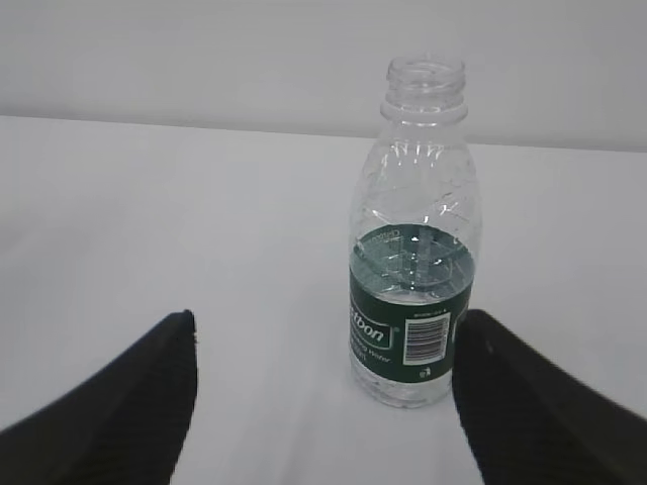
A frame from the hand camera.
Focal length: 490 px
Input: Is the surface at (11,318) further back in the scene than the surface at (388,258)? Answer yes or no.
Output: yes
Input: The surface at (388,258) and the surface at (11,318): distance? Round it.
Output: 27 cm
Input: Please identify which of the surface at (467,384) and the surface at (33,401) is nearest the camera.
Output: the surface at (467,384)
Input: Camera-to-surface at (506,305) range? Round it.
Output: 32 cm
